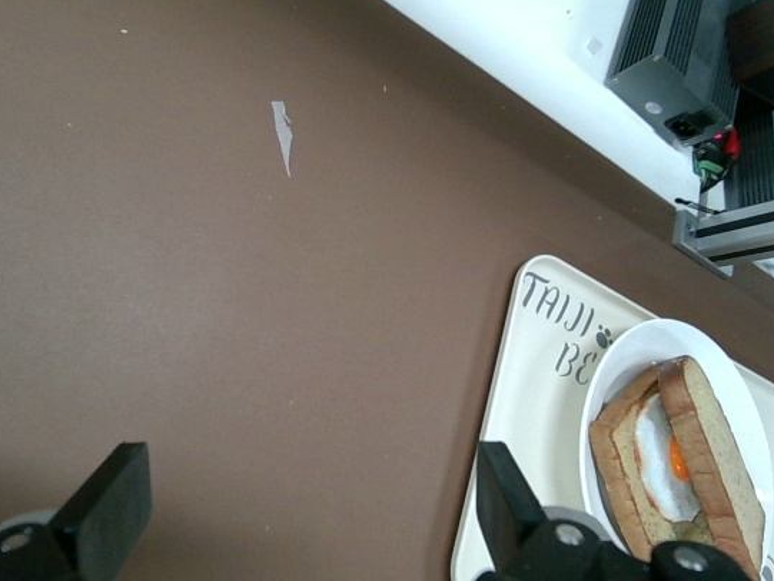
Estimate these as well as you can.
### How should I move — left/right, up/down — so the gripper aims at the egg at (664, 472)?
I'd say 9.6 inches right and 5.1 inches down.

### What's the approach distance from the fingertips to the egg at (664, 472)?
That'd be 9.2 inches.

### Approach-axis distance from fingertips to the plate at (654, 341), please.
Roughly 11.4 inches ahead of the tips.

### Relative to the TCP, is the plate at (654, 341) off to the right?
Yes.

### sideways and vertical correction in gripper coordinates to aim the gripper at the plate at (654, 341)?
You'd move 10.3 inches right and 1.7 inches down.

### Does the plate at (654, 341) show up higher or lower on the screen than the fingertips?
The plate at (654, 341) is higher in the frame.

